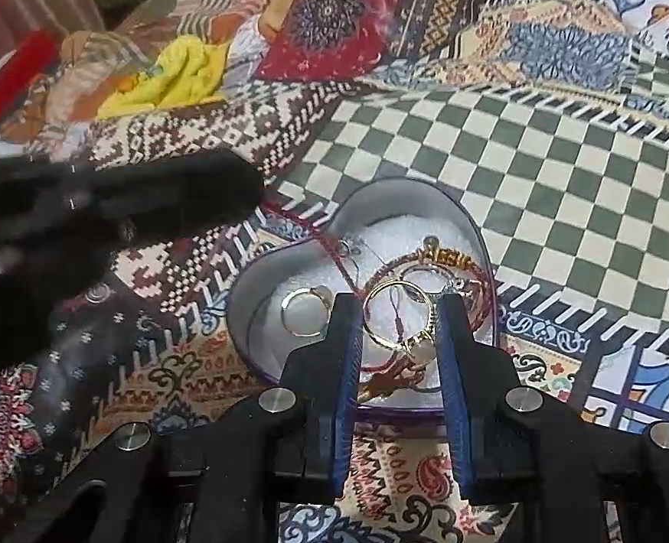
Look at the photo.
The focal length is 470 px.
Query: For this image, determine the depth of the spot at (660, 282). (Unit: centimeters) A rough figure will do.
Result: 16 cm
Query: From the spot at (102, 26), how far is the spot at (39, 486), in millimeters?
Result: 1872 mm
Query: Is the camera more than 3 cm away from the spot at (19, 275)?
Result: yes
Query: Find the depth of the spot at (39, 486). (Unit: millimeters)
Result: 187 mm
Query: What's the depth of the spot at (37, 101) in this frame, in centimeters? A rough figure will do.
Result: 78 cm
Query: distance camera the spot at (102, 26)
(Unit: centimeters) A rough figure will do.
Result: 153 cm
